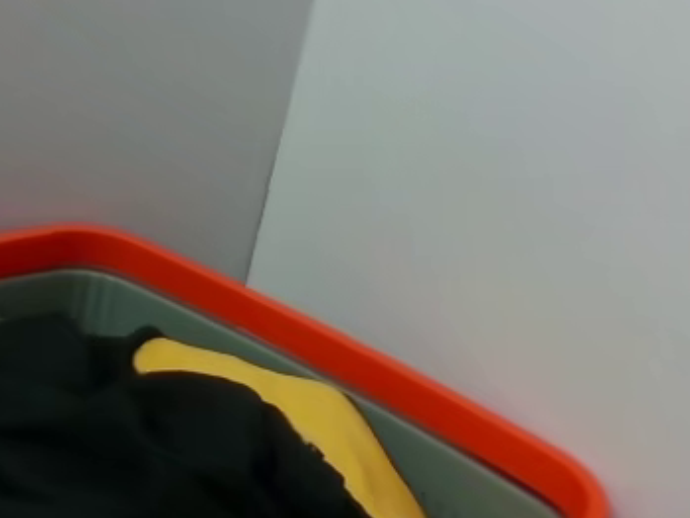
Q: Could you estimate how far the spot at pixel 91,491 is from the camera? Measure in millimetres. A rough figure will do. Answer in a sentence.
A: It's 461 millimeters away.
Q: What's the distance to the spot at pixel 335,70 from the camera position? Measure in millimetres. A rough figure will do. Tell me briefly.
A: 711 millimeters from the camera.
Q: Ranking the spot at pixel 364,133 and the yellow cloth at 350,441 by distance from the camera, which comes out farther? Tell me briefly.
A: Looks like the spot at pixel 364,133.
